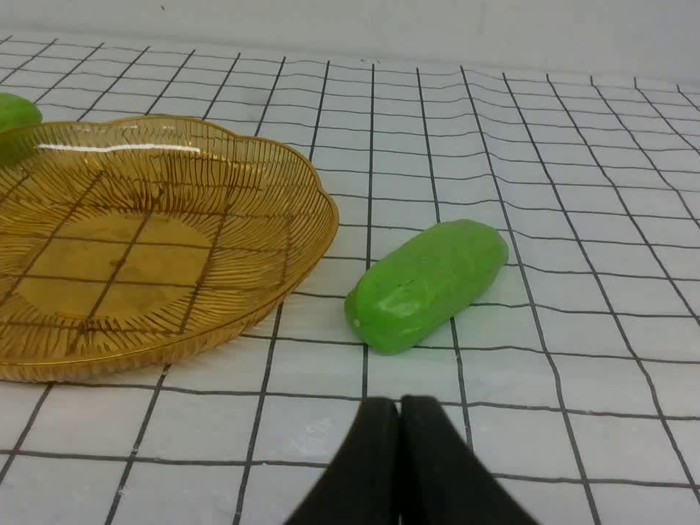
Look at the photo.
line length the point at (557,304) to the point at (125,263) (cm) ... 25.3
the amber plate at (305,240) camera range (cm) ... 39.5
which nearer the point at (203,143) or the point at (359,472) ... point at (359,472)
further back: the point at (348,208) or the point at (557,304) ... point at (348,208)
